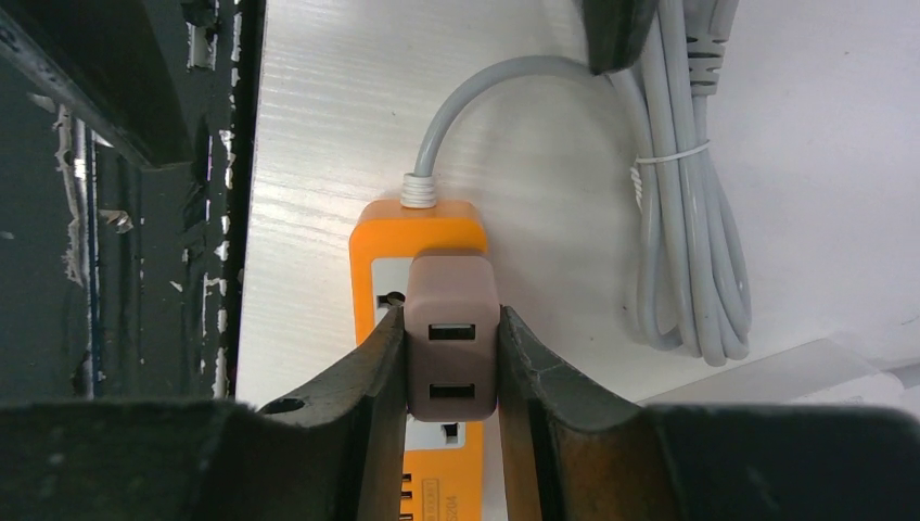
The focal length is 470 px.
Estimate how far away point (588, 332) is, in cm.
21.5
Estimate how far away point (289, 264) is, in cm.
21.0
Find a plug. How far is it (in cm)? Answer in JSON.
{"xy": [451, 312], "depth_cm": 12.4}
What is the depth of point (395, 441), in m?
0.092
